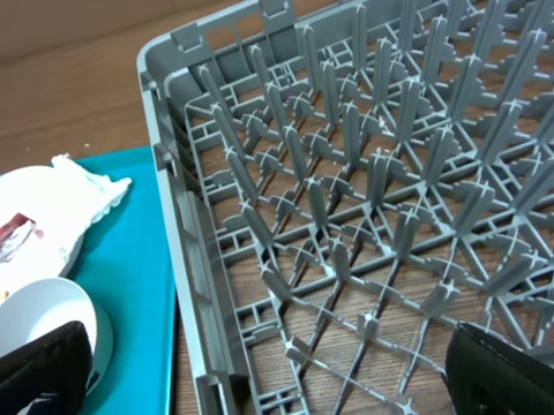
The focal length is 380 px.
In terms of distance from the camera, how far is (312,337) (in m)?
0.312

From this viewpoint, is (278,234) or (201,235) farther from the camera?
(278,234)

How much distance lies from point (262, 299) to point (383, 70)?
242mm

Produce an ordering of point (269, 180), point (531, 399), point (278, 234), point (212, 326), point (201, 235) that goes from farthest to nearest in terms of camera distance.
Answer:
point (269, 180) → point (278, 234) → point (201, 235) → point (212, 326) → point (531, 399)

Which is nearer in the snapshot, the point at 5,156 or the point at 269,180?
the point at 269,180

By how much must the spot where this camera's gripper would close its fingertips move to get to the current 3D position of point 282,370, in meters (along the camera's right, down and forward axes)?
(0.007, 0.100, 0.212)

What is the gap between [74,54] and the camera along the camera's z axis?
1.835ft

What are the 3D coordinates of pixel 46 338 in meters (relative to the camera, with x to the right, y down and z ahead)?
(-0.050, 0.028, 0.079)

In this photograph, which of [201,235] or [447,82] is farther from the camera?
[447,82]

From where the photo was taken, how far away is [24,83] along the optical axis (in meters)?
0.555

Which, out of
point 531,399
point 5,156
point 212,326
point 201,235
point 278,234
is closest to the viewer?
point 531,399

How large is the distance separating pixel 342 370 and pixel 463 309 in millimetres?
108

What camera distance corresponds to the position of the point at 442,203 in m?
0.330

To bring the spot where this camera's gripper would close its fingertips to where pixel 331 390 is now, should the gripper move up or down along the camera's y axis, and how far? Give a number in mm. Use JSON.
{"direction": "down", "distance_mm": 110}

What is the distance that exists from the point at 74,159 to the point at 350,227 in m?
0.343

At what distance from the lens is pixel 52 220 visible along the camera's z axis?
40.7 cm

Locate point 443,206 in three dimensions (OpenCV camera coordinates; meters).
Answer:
(0.145, 0.000, 0.329)

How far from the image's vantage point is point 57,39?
56.3 cm

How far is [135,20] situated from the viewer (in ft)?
1.801

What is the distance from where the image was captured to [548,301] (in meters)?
0.266

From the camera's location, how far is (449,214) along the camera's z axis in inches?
12.80

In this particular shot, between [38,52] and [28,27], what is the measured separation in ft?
0.148

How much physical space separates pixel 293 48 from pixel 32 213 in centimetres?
35.6

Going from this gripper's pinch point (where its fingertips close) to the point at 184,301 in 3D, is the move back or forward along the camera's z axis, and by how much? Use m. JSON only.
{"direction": "forward", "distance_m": 0.153}

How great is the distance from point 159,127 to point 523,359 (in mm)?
315

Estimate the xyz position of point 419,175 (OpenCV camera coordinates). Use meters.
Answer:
(0.129, -0.029, 0.343)

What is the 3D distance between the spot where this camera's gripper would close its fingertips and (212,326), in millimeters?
188
